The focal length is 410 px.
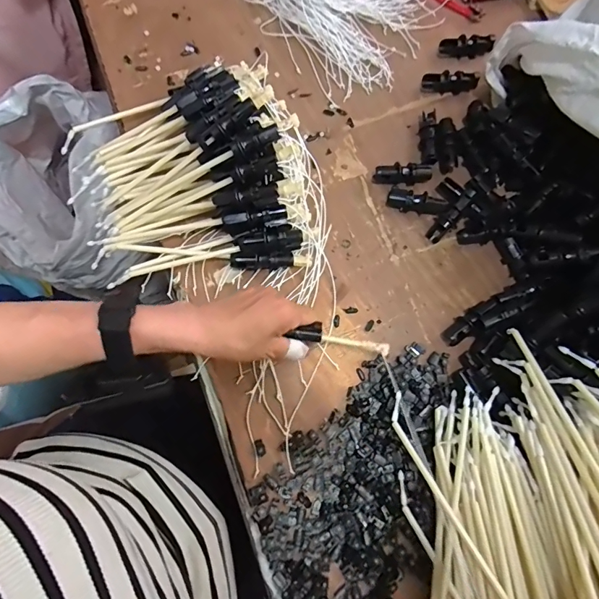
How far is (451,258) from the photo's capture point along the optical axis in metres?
0.471

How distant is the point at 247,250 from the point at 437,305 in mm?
218

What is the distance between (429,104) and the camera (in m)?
0.506

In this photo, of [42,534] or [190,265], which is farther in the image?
[190,265]

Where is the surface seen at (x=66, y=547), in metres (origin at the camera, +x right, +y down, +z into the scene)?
(-0.118, 0.127, 0.208)

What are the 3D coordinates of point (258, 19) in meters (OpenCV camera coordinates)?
(-0.053, -0.365, 0.531)

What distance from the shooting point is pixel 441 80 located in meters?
0.502

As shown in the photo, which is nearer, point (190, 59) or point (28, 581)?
point (28, 581)

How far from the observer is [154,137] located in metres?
0.448

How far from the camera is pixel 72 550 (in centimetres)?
20.8

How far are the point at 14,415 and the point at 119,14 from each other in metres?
0.570

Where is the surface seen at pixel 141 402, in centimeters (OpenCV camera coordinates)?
(-17.4, 11.4, 45.0)

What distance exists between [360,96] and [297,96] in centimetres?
7.9

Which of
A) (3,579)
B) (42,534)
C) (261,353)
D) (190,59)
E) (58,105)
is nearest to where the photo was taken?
(3,579)

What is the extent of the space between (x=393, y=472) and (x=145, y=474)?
0.755 feet

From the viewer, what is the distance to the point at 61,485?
236 millimetres

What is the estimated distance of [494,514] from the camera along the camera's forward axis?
14.08 inches

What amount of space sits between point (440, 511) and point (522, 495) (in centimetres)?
7.3

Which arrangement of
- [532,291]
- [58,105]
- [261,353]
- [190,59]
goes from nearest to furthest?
[261,353]
[532,291]
[190,59]
[58,105]

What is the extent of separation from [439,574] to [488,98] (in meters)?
0.525

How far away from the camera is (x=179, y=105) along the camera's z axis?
447mm

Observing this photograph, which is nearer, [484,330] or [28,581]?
[28,581]

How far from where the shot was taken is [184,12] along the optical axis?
0.530 metres
